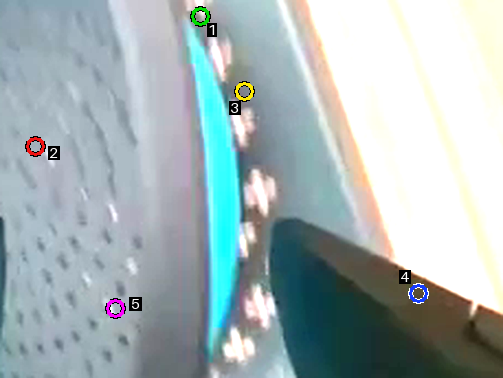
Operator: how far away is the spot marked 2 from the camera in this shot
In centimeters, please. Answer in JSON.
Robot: {"value_cm": 17.7}
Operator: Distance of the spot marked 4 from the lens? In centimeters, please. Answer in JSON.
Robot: {"value_cm": 8.5}
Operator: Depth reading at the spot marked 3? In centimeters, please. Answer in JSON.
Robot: {"value_cm": 15.7}
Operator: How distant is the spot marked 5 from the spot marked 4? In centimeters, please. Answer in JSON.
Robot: {"value_cm": 10.2}
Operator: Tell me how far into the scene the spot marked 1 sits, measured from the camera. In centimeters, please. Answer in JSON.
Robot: {"value_cm": 16.0}
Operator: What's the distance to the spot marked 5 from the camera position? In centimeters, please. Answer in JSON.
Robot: {"value_cm": 17.2}
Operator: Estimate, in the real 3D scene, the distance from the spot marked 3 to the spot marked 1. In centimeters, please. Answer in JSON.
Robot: {"value_cm": 2.0}
